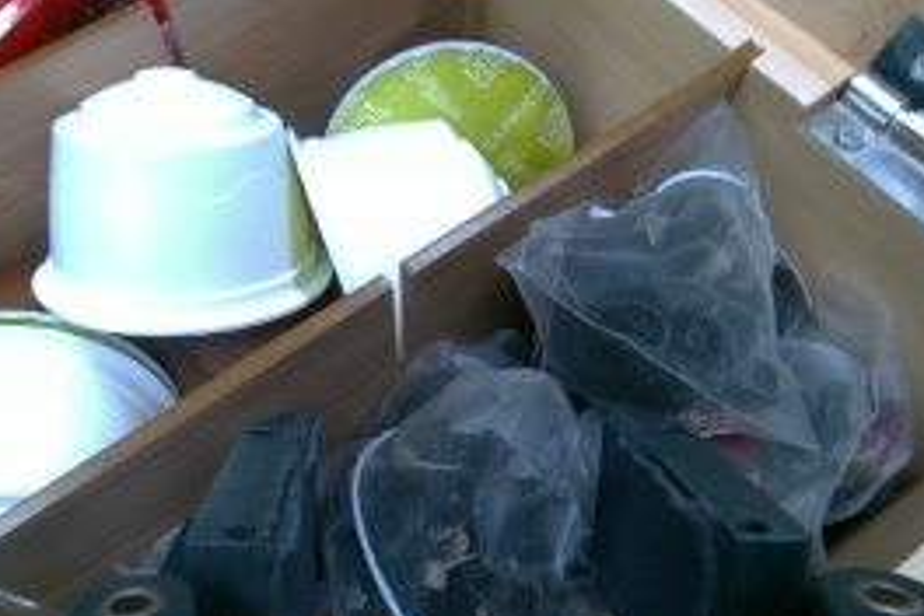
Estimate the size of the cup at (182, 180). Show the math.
Real span ~ 4.3 cm
Edge pixels: (182, 71), (182, 334)
Span in the image = 334 - 71 = 263 px
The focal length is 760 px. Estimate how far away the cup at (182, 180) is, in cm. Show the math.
Distance from the camera = focal length * real span / span in the image = 760 * 4.3 / 263 = 12.4 cm
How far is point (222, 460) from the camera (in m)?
0.109
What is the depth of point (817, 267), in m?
0.127
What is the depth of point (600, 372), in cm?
10.8
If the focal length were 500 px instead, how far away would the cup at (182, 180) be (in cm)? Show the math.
Distance from the camera = focal length * real span / span in the image = 500 * 4.3 / 263 = 8.2 cm
